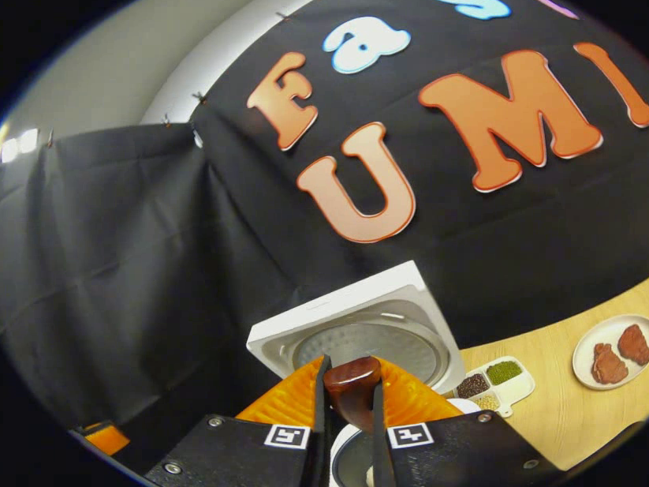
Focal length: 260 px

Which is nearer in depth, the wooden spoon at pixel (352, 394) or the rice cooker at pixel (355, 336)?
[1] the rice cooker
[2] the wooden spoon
2
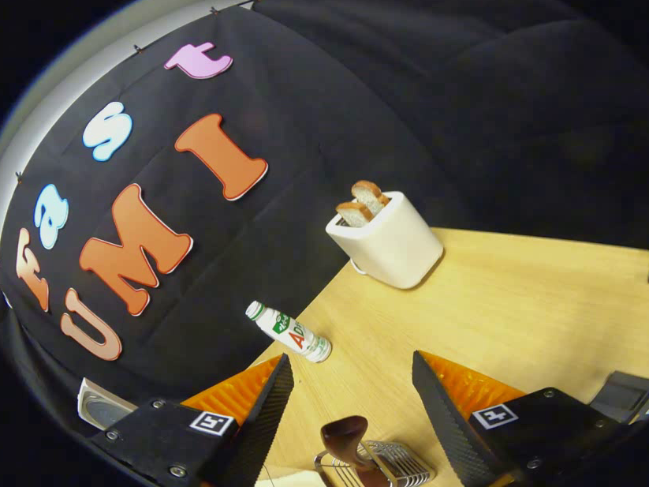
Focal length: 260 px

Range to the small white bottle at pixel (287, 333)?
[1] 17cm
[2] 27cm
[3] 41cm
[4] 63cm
3
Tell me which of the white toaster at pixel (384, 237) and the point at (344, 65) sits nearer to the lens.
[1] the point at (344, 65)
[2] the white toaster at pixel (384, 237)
2
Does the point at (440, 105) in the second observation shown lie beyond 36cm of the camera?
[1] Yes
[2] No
1
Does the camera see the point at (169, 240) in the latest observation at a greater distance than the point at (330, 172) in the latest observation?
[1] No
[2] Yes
1
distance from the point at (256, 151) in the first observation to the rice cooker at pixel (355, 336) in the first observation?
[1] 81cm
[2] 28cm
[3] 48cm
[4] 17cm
1
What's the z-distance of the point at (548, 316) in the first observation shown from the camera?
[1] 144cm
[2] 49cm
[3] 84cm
2
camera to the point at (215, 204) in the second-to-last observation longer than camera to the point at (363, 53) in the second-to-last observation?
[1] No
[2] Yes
2
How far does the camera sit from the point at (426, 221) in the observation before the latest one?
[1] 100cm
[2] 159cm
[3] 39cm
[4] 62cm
4
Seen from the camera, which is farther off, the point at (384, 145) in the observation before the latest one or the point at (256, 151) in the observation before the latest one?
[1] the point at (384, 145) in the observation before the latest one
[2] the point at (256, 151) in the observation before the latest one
2
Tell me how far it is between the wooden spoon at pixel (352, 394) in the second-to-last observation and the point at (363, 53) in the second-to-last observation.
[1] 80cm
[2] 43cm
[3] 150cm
1
